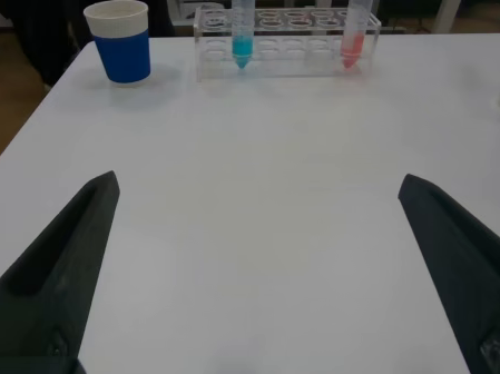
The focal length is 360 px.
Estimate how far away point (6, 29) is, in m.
2.773
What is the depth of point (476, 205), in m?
0.318
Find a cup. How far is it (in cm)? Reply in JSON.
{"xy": [120, 38], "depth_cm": 42.8}
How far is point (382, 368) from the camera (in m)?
0.218
